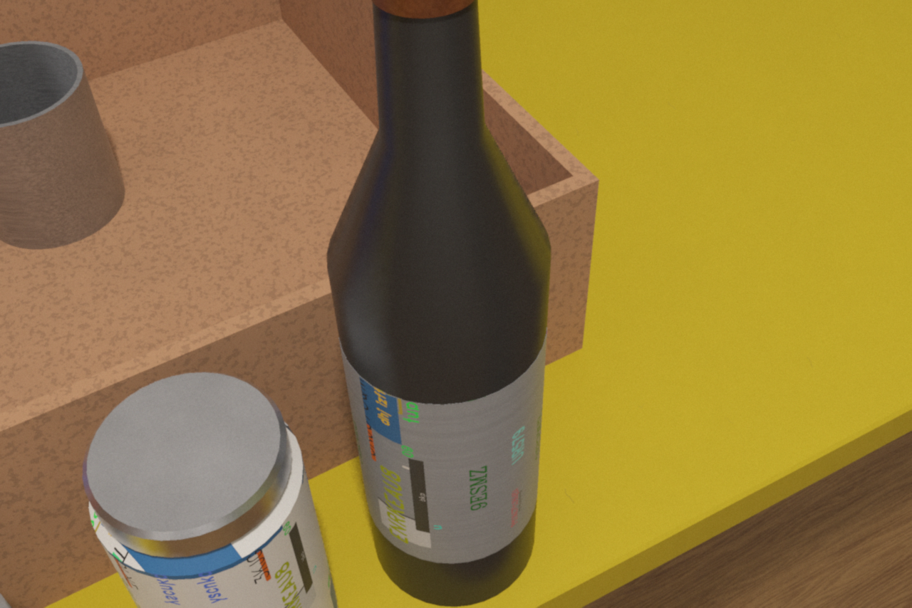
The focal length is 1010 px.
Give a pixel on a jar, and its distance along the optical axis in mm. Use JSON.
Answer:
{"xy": [206, 498], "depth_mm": 334}

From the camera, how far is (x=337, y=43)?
2.265 ft

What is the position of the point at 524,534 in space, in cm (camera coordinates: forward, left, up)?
(44.1, -3.0, -10.0)

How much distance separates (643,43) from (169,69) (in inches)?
13.75

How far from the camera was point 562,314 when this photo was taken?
0.52 meters

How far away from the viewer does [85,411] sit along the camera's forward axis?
394 mm

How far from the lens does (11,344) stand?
56.4cm

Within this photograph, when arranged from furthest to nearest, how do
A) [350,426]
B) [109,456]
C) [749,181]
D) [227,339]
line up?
1. [749,181]
2. [350,426]
3. [227,339]
4. [109,456]

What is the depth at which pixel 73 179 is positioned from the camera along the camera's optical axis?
23.29 inches

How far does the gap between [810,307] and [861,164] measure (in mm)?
137

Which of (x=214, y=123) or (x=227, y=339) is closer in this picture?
(x=227, y=339)

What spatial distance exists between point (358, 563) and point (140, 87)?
0.42 m

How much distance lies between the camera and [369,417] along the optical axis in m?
0.37

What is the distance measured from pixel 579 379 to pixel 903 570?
1103 mm

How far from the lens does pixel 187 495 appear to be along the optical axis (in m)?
0.34

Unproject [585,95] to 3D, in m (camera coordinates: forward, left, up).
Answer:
(0.711, -0.091, 0.147)

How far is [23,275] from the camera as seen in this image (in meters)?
0.60
